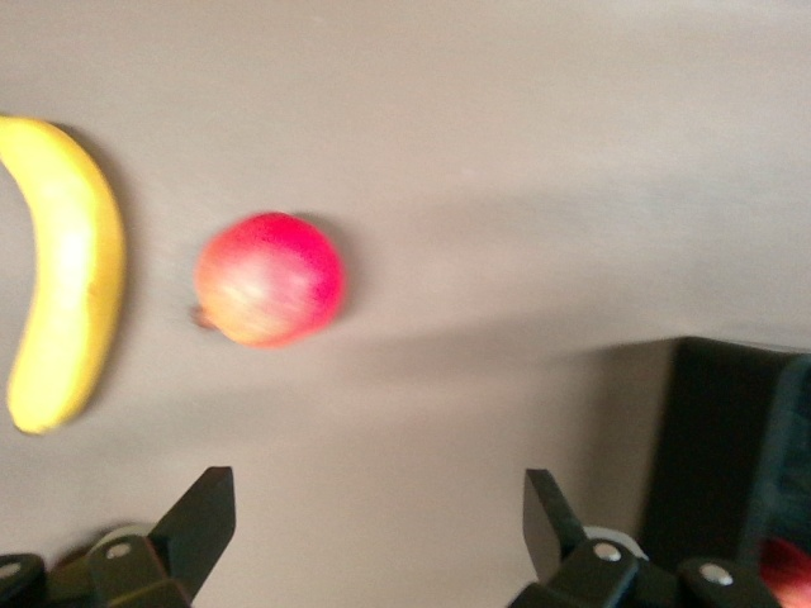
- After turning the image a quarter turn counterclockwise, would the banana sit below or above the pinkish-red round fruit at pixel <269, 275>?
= below
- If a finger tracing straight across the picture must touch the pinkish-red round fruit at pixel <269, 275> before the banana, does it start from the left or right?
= right
